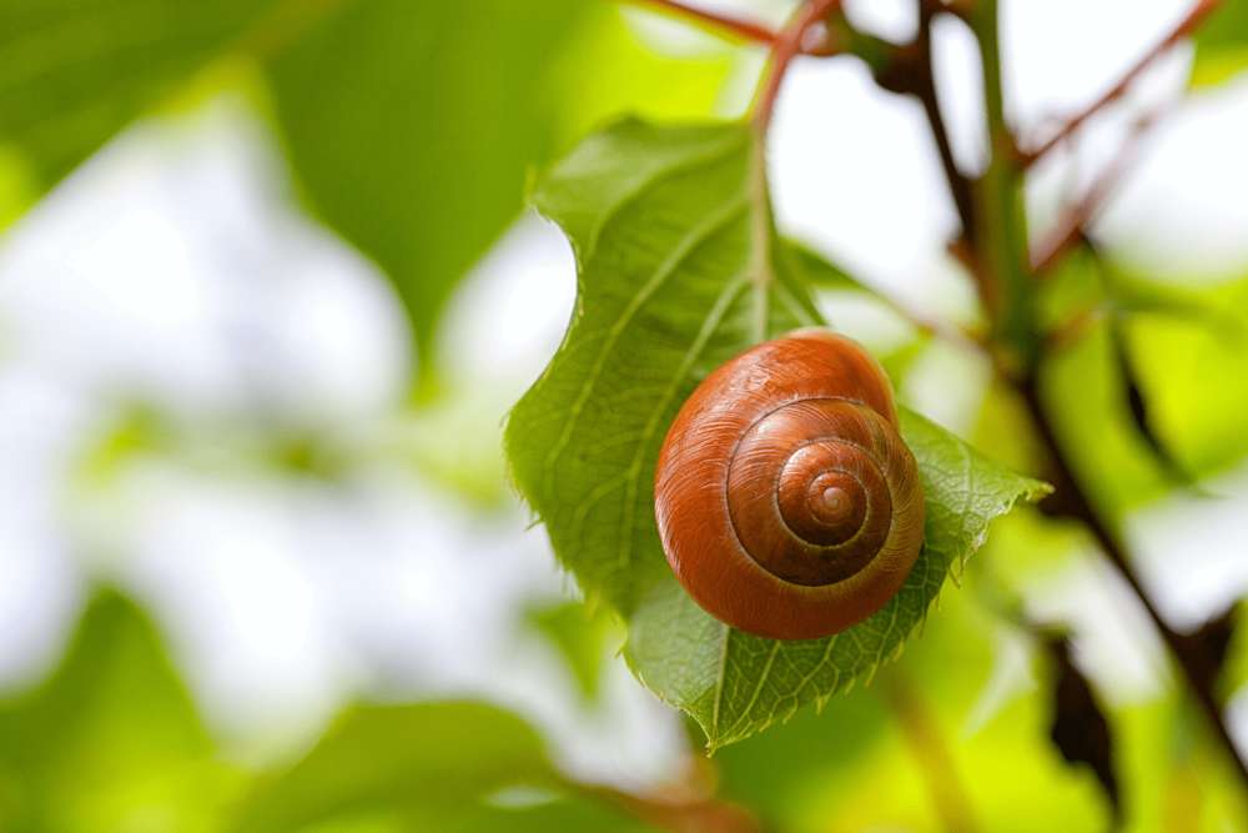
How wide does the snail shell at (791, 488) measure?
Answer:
About 2.0 centimeters, judging by the image.
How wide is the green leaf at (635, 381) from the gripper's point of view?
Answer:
I'd say 2.9 centimeters.
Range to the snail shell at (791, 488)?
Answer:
Its depth is about 13.2 centimeters.
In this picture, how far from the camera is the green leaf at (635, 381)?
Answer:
Looks like 14.3 centimeters.
